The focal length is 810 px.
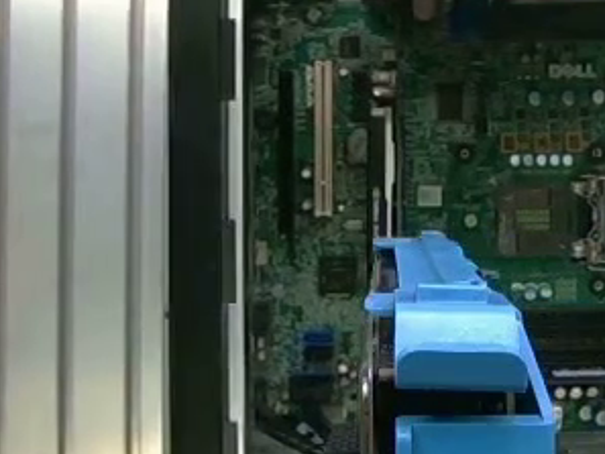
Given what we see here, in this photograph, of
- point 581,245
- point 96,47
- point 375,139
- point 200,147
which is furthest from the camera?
point 96,47

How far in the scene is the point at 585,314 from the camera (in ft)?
1.450

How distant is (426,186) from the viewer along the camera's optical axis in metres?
0.450

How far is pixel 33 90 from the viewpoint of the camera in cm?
48.9

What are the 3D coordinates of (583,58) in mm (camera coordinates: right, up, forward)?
(158, 95, 436)

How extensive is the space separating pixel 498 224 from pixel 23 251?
277mm

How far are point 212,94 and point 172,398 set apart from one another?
11.3 centimetres

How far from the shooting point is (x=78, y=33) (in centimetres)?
48.4

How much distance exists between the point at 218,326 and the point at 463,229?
0.619 feet

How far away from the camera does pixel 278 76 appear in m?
0.448

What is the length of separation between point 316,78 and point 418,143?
68 millimetres

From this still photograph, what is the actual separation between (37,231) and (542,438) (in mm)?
428

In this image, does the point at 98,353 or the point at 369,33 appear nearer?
the point at 369,33

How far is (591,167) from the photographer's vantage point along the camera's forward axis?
1.440 feet

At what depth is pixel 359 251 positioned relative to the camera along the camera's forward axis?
45.6 cm

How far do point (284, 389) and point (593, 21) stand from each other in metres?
0.256

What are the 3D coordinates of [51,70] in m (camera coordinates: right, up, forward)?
(-0.147, 0.093, 0.487)

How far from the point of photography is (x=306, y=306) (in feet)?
1.511

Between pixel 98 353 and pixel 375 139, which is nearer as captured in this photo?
pixel 375 139

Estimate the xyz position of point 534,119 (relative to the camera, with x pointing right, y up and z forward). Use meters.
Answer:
(0.130, 0.060, 0.441)

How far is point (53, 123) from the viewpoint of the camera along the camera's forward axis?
48.9 centimetres

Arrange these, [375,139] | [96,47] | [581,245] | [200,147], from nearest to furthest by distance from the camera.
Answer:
[200,147] → [375,139] → [581,245] → [96,47]

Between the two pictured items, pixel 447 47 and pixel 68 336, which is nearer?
pixel 447 47
